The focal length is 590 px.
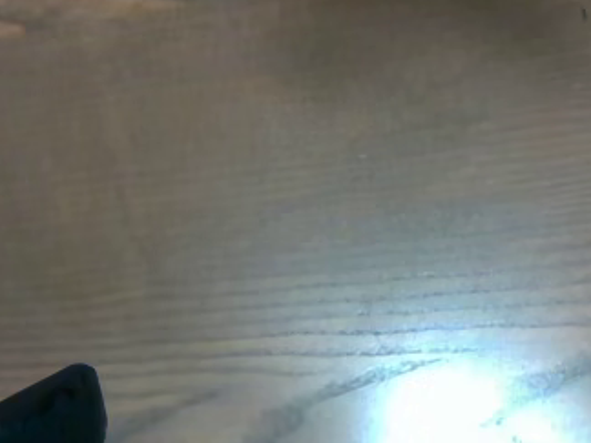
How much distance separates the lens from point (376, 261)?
274 millimetres

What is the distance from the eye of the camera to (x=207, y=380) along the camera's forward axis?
297 millimetres

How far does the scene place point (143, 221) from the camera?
29.3cm

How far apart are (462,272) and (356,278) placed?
49mm

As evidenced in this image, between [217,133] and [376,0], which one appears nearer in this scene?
[376,0]

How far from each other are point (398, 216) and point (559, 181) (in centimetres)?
7.4

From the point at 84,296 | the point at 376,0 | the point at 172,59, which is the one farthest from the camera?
the point at 84,296

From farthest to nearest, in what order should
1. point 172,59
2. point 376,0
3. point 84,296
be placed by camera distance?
1. point 84,296
2. point 172,59
3. point 376,0

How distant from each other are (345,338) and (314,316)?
1.8cm

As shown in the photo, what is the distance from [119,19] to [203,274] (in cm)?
12.5

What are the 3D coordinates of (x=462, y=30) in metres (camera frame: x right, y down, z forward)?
(0.075, -0.086, 0.254)

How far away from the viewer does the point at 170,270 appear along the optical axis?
0.293m

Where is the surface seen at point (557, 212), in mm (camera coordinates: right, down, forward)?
(119, -4, 255)

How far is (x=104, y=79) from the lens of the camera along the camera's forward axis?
0.946 feet

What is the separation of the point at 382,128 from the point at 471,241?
0.066 m

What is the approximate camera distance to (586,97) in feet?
0.810

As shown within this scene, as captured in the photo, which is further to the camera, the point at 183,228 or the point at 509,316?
the point at 183,228

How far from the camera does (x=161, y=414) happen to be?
30.3 cm

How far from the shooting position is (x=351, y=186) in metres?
0.272

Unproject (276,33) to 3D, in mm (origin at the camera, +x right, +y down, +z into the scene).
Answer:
(-8, -86, 270)

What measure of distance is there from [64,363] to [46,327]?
0.065 ft

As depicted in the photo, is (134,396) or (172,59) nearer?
(172,59)

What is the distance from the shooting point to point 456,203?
0.865 feet
